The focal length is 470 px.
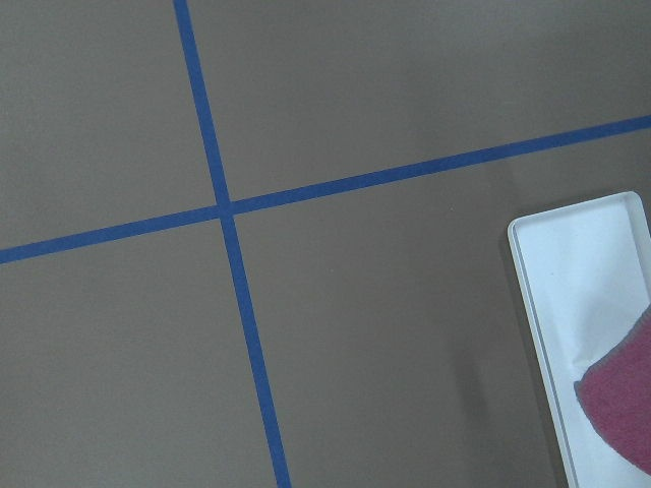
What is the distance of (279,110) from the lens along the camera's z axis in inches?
13.97

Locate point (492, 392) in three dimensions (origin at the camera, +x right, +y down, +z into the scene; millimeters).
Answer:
(126, 110, 357)

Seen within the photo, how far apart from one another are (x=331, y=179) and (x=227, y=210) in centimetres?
8.1

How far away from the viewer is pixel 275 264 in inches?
13.79

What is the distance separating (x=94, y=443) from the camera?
1.106 feet

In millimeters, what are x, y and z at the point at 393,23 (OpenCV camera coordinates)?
(52, -171, 363)

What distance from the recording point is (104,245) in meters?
0.34

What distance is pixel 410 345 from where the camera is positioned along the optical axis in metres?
0.35

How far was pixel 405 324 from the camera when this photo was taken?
355mm

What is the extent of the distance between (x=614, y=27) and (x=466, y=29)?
0.12 metres

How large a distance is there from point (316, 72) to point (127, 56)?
0.14 m

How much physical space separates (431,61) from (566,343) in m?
0.24

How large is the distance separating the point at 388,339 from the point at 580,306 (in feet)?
0.49

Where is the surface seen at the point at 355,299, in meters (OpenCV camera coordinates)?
(0.022, 0.039, 0.353)

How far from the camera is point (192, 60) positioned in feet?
1.16

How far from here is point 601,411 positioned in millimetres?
294

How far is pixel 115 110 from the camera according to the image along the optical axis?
0.35 m

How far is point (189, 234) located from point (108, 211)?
0.06 m
